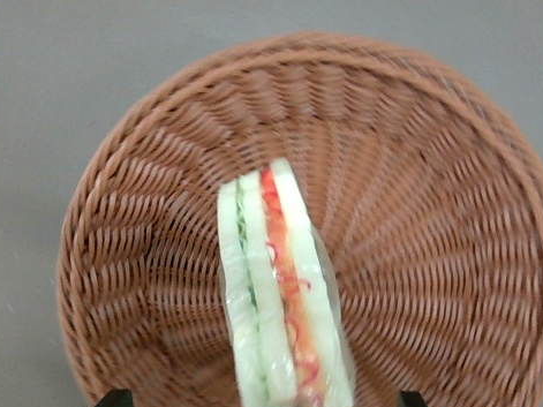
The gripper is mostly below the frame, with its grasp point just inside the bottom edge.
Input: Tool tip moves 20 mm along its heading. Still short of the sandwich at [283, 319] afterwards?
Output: yes
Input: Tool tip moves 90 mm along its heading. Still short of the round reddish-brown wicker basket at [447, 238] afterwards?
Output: yes
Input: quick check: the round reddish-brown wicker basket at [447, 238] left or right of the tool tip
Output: right
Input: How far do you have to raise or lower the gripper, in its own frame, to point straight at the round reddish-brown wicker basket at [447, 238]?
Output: 42 mm up
